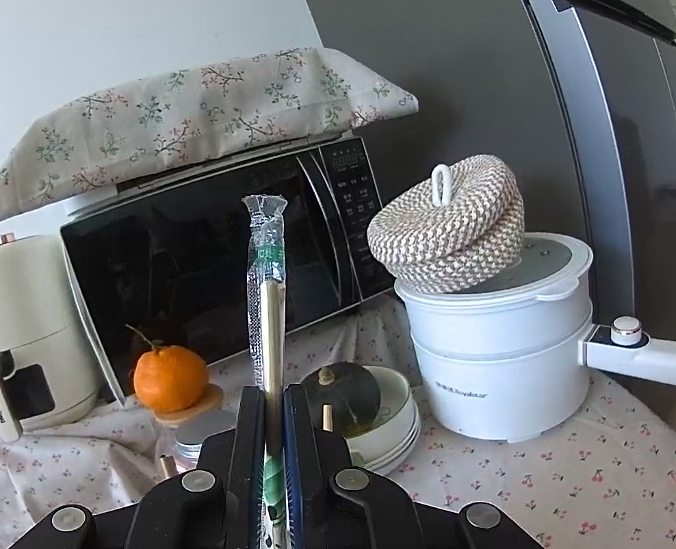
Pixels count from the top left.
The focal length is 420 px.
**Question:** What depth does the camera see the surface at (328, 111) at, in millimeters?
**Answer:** approx. 558 mm

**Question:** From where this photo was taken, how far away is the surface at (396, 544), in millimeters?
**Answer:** approx. 59 mm

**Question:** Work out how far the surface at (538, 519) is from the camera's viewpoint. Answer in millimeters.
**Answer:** approx. 304 mm

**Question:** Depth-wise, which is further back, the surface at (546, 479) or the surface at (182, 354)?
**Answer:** the surface at (182, 354)

